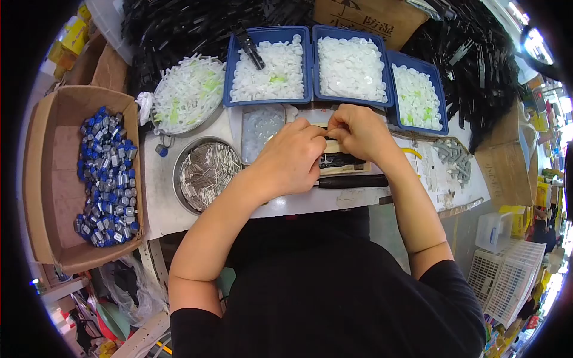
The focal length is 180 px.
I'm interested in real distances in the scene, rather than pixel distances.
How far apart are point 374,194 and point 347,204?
54mm

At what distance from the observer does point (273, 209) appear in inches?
12.01

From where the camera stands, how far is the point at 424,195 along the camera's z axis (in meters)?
0.246

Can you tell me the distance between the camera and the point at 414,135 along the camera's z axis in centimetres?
31.2

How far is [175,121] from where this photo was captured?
271 millimetres

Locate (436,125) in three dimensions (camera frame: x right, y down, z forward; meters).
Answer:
(0.283, -0.117, 0.289)

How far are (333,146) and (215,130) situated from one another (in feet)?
0.720

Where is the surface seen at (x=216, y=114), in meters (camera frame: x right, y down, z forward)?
(-0.151, -0.122, 0.293)

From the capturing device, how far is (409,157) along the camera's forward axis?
32.8cm

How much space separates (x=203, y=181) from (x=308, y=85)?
0.243 metres

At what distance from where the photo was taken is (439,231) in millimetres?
252

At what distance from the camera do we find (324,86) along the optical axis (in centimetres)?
26.9

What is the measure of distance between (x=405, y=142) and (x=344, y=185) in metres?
0.172

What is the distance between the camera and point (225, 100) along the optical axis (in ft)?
0.850

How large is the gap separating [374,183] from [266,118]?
8.95 inches

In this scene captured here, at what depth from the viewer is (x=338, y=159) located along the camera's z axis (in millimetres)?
301

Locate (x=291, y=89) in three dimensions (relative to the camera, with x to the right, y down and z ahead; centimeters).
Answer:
(-1.3, -15.5, 28.1)
